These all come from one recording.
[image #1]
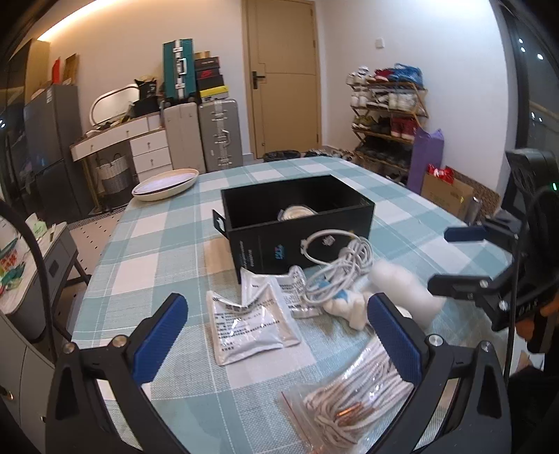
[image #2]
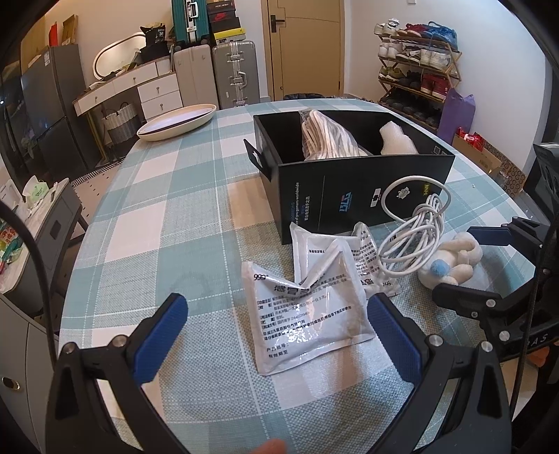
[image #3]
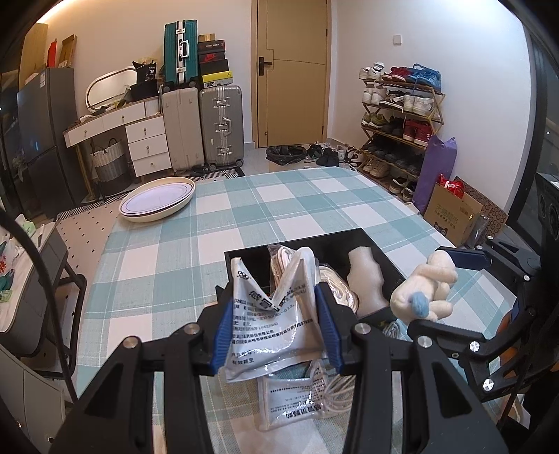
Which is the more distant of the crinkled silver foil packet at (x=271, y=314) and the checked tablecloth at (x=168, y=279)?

The checked tablecloth.

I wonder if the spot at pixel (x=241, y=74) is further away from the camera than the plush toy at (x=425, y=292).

Yes.

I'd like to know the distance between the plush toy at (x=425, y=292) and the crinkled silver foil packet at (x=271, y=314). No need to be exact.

0.1 meters.

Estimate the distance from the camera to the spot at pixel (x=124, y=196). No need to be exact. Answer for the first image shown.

1.6 meters.

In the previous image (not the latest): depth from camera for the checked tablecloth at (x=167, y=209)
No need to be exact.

0.2 meters.

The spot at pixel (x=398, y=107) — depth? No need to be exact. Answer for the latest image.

1.1 meters.

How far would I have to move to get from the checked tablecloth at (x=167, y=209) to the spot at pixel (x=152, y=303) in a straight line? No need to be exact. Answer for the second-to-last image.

0.1 meters.

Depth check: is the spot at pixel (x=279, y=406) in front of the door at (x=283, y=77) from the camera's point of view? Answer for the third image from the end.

Yes.

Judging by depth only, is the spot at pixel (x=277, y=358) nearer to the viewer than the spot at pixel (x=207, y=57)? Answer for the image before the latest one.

Yes.

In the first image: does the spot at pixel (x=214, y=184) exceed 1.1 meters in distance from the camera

No.

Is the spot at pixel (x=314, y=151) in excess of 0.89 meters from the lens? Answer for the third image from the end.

Yes.

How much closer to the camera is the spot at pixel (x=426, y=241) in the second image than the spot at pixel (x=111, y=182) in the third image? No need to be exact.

1.3 meters.

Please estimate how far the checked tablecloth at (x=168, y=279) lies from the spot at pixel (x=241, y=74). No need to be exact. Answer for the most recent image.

2.2 meters.

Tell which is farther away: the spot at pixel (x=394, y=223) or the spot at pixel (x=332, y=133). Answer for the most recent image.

The spot at pixel (x=332, y=133).

